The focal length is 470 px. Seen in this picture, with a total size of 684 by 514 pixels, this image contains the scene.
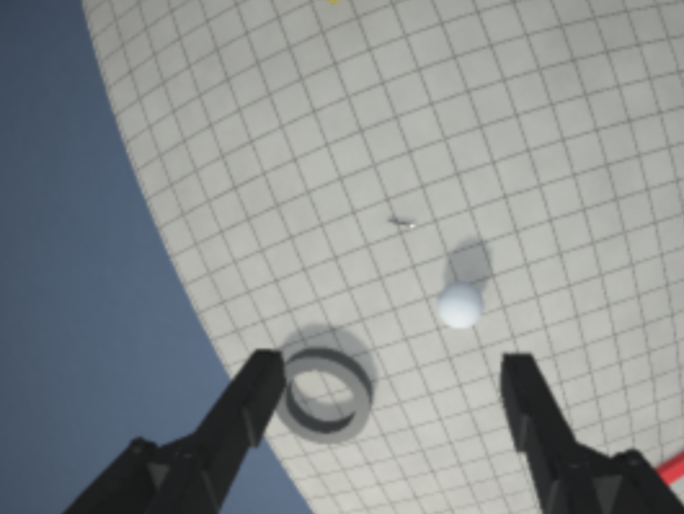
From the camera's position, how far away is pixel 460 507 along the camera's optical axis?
49.8 cm

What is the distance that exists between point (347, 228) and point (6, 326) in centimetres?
199.6

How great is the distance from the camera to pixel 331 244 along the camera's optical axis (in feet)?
1.47

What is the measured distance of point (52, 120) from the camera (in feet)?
4.65

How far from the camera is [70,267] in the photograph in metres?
1.54

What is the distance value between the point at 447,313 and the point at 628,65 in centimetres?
28.4

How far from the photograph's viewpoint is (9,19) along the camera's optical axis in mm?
1370

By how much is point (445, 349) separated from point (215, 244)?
256mm

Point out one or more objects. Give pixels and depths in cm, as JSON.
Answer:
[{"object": "block", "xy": [677, 466], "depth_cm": 40.9}, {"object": "ball", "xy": [460, 306], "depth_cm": 39.2}]

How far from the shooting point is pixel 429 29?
38.0cm

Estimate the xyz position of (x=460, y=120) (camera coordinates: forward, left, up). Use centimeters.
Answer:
(39.4, -10.0, 12.2)

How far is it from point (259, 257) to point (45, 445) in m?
2.16

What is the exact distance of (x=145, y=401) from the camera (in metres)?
1.62

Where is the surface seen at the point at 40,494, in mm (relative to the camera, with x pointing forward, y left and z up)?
(2028, 1752, -1210)

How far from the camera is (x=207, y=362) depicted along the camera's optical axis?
4.941 ft
